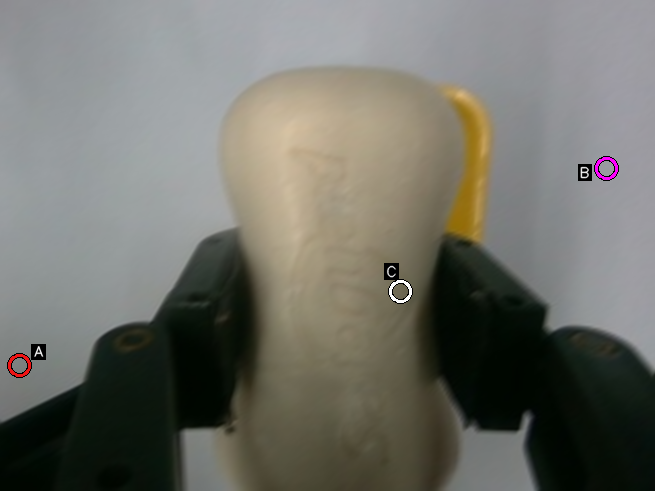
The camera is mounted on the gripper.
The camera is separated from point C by 7.7 centimetres.
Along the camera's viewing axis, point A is 21.6 centimetres out.
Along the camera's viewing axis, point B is 24.6 centimetres out.
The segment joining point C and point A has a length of 22.8 centimetres.
